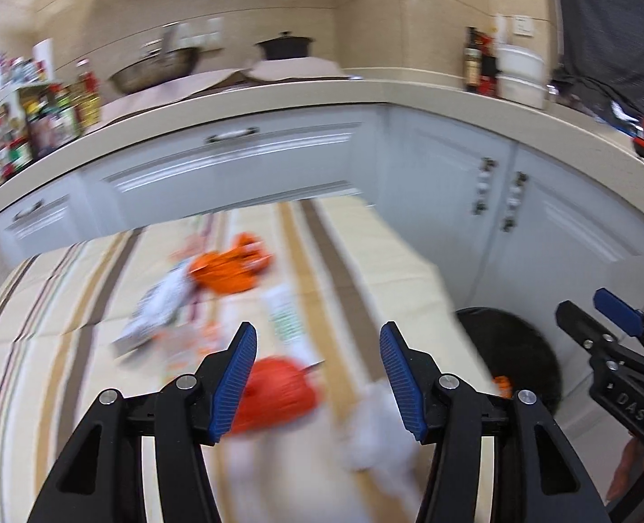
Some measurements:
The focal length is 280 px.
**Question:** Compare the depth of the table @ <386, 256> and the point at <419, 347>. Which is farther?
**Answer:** the table @ <386, 256>

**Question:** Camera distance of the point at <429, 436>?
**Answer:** 62 mm

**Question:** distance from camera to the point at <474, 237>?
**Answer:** 531 mm

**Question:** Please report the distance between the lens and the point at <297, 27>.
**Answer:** 865 mm

